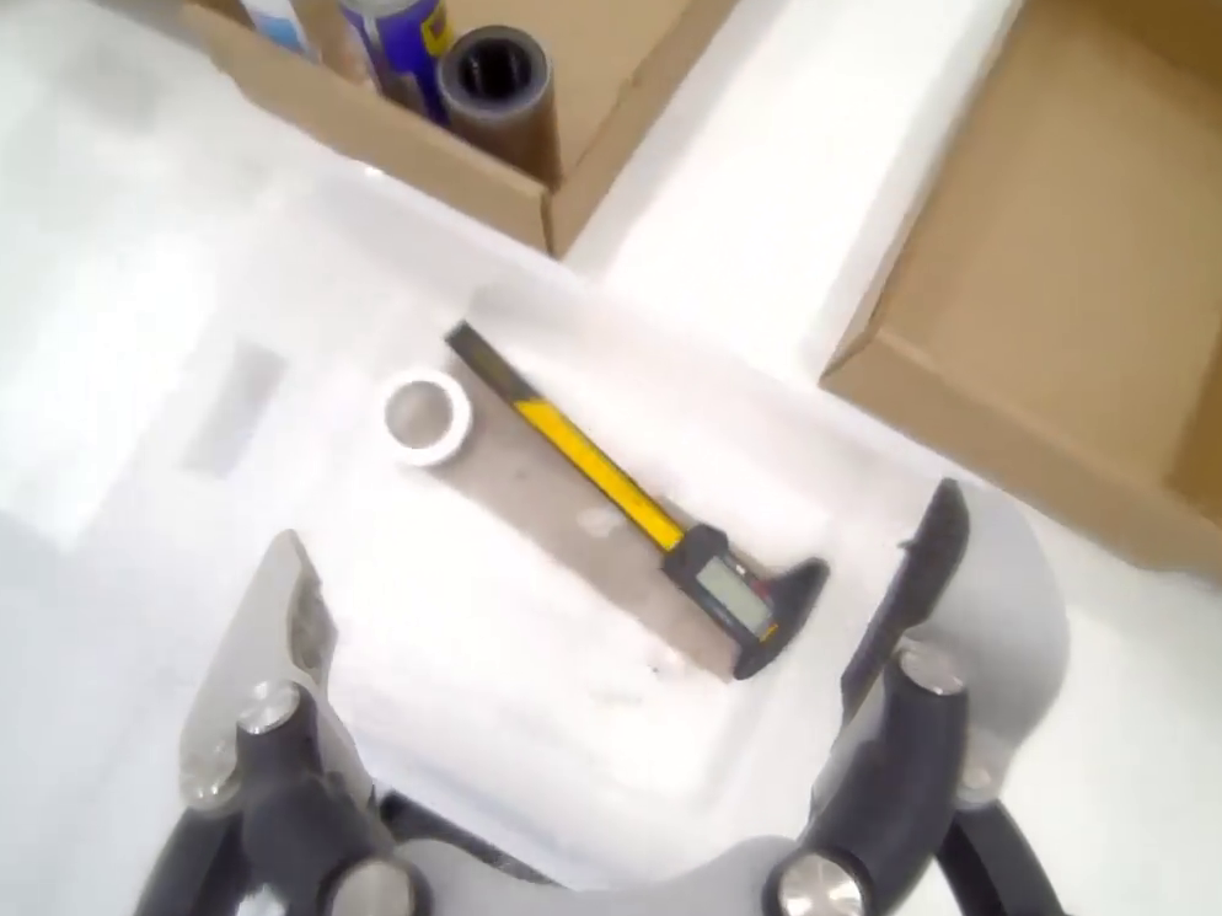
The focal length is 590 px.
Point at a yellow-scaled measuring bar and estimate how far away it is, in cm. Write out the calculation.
Pixel: (477, 354)
Edges: (453, 331), (676, 542)
Size in the image = √((676 − 453)² + (542 − 331)²) = 307 px
True size ≈ 15.9 cm
Depth = focal length × true size / size in the image = 590 × 15.9 / 307 = 30.6 cm
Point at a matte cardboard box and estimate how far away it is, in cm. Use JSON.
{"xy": [1145, 305], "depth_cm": 32.6}
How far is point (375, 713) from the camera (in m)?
0.298
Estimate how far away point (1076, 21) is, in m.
0.342
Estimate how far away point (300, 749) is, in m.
0.076
